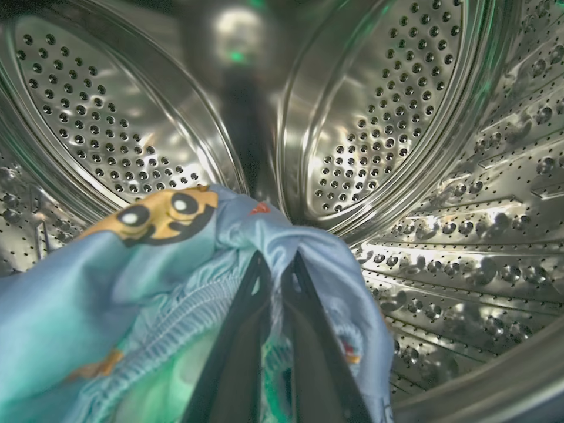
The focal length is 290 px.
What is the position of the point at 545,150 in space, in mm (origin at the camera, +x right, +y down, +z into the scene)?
(207, -48, 217)

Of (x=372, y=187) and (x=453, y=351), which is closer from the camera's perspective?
(x=453, y=351)

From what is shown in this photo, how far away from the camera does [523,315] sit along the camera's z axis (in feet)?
0.628

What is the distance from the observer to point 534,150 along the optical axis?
0.225m

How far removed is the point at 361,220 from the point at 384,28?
0.708 feet

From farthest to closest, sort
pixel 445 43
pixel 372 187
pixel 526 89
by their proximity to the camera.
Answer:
pixel 372 187
pixel 445 43
pixel 526 89

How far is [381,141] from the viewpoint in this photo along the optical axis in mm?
335

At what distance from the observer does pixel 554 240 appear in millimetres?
195

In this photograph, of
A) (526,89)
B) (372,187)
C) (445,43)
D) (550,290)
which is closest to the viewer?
(550,290)

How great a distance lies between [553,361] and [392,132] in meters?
0.275

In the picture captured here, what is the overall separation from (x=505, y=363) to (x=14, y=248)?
35.1cm

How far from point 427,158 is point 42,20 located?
415 millimetres

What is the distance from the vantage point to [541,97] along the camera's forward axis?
0.728ft

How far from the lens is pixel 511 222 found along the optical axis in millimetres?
229

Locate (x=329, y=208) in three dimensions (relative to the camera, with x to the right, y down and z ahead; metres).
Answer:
(0.062, -0.003, 0.373)

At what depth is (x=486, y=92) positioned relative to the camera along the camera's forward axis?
11.05 inches

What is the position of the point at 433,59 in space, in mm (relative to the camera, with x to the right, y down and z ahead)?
(160, -161, 295)

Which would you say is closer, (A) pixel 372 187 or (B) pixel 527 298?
(B) pixel 527 298

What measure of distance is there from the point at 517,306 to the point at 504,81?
20.5cm

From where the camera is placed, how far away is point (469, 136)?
0.297m

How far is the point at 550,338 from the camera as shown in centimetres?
10.6

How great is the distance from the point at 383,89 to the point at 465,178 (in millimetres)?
126

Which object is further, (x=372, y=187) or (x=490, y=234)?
(x=372, y=187)
